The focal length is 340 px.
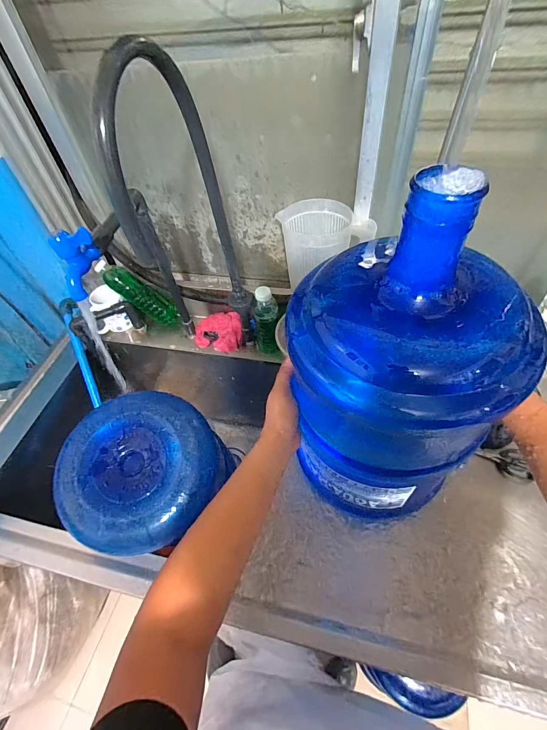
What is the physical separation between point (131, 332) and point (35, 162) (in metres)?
0.435

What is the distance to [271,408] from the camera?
422mm

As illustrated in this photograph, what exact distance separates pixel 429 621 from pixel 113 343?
88.4 centimetres

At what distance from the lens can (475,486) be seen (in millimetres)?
582

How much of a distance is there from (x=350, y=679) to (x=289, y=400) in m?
1.151

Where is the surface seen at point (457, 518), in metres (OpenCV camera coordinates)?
(0.302, 0.252, 0.554)

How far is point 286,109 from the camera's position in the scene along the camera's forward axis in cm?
61.0

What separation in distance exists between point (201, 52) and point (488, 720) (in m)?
1.946

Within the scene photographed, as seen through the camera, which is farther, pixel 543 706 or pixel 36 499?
pixel 36 499

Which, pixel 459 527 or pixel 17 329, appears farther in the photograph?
pixel 17 329

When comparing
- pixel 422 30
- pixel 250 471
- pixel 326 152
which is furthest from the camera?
pixel 326 152

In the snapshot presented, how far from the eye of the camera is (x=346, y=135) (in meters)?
0.612

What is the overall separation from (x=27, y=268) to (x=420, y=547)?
1.158 meters

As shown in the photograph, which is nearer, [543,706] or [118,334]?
[543,706]

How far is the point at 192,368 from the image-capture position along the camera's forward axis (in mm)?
1324

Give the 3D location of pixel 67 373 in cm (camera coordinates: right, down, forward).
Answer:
(-51.7, 2.1, 84.6)

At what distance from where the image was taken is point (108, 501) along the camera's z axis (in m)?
0.518

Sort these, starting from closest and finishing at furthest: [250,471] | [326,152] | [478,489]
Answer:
[250,471] → [478,489] → [326,152]

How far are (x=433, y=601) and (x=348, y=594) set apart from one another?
12.1 cm

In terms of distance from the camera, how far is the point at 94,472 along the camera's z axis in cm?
53.4

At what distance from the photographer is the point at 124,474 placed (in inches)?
21.05

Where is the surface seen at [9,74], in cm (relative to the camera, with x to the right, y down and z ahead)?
(-54.1, -59.4, 69.1)

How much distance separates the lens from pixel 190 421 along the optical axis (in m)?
0.570
